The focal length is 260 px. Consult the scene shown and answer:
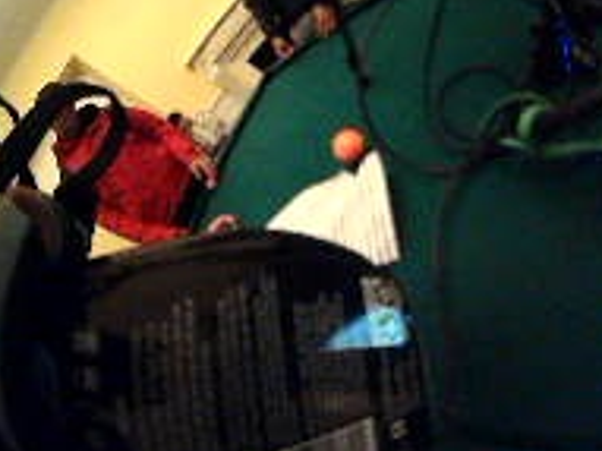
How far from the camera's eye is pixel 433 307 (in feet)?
0.834

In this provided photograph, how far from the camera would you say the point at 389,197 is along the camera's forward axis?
1.165 ft

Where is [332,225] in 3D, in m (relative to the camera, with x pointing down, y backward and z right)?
(0.000, -0.364, 0.044)

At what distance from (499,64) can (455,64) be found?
8.7 centimetres

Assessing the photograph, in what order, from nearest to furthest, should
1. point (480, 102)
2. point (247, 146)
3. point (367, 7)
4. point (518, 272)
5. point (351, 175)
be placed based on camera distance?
point (518, 272) → point (480, 102) → point (351, 175) → point (367, 7) → point (247, 146)

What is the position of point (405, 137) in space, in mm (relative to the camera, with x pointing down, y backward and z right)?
(-135, -366, 164)

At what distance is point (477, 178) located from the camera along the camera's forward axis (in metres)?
0.252

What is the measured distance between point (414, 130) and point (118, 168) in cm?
121.4

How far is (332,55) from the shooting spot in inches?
28.46

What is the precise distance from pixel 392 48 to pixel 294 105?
37.8cm

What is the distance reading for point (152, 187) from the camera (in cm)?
109.8

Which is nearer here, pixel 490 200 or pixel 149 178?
pixel 490 200

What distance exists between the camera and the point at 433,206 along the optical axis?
29.3cm

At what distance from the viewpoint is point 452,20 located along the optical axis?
0.342 meters

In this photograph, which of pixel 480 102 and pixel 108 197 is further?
pixel 108 197

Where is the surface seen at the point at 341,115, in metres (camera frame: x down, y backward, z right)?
(-0.243, -0.530, 0.089)

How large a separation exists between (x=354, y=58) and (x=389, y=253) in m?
0.406

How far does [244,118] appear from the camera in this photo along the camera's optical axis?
3.762ft

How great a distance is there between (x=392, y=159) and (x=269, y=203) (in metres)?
0.344

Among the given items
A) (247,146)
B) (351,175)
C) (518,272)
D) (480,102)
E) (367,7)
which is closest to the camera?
(518,272)

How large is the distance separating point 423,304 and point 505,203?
0.143m

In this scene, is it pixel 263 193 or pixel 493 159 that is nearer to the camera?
pixel 493 159

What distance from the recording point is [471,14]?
0.305 meters
